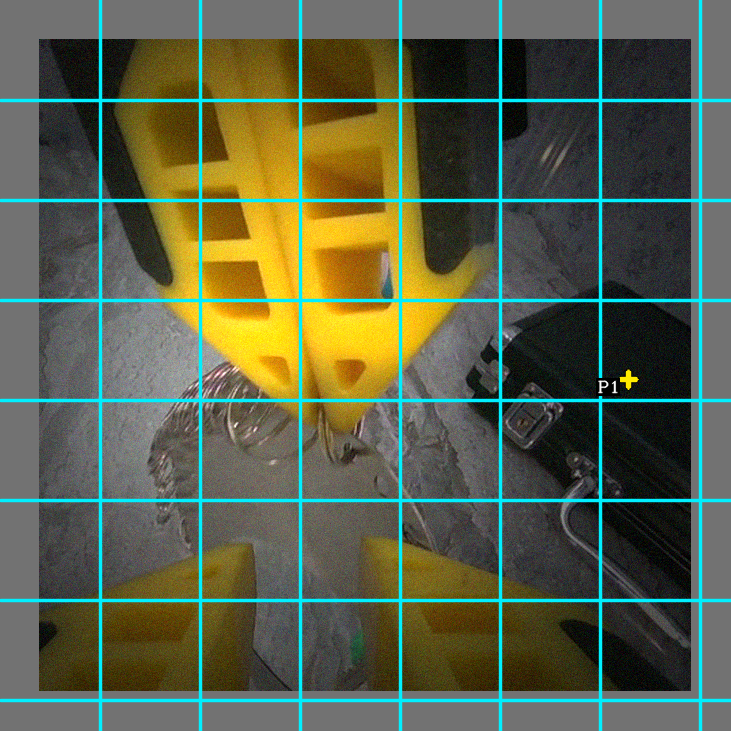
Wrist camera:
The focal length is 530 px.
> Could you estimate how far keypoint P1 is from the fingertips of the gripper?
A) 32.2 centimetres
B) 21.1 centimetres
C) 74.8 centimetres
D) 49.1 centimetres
A) 32.2 centimetres
